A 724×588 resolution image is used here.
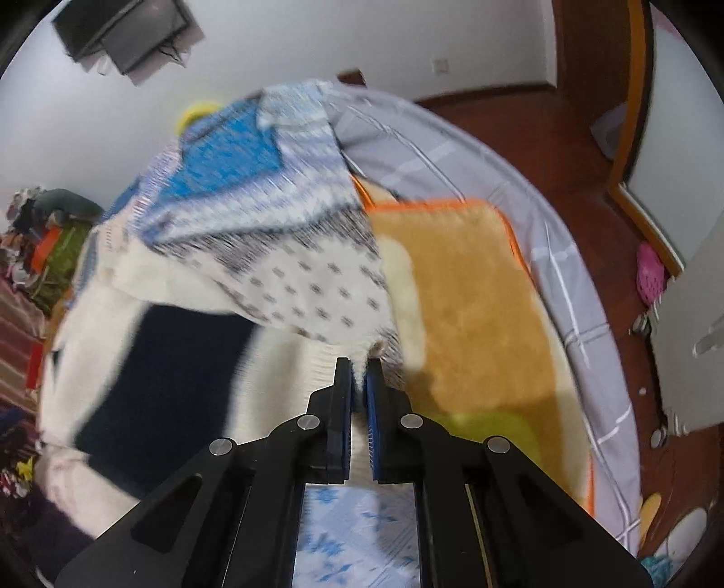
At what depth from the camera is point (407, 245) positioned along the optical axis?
0.212 meters

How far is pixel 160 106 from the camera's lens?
0.867m

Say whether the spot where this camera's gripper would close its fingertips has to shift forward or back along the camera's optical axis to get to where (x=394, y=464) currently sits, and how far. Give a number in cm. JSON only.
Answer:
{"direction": "back", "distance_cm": 6.2}

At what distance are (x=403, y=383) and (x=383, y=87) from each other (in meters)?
1.509

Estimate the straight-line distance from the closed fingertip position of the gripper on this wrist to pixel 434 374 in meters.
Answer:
0.070

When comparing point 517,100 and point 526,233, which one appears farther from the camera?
point 517,100

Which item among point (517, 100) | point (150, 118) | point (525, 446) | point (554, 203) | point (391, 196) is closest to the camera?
point (525, 446)

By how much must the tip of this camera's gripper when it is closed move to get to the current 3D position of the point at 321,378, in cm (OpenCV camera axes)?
(-2.0, 0.8, 2.7)

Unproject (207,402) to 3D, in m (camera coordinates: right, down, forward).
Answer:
(-0.083, 0.057, 0.135)

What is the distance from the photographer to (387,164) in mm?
303

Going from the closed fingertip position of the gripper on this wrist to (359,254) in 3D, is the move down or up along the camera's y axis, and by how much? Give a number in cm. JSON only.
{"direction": "up", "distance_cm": 7.3}

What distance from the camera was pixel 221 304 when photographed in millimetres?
199

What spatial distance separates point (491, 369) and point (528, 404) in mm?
34

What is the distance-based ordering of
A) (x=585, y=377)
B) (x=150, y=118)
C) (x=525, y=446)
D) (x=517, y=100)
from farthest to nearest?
(x=517, y=100) → (x=150, y=118) → (x=585, y=377) → (x=525, y=446)

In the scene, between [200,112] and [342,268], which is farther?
[200,112]

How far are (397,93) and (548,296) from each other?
1.481 metres

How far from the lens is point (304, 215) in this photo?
259 mm

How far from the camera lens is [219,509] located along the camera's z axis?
1.83 inches

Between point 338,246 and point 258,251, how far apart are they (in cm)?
7.3

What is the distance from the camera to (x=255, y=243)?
0.242 m

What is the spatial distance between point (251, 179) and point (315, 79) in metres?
0.375

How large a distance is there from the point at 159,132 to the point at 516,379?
5.393 feet

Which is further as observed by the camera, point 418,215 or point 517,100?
point 517,100

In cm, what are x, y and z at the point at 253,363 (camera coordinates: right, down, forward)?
(-5.9, 3.7, 15.7)

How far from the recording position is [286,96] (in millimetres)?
439

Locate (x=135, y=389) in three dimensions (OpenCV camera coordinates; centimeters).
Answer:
(-14.0, 5.7, 13.2)

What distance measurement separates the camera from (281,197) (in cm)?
28.5
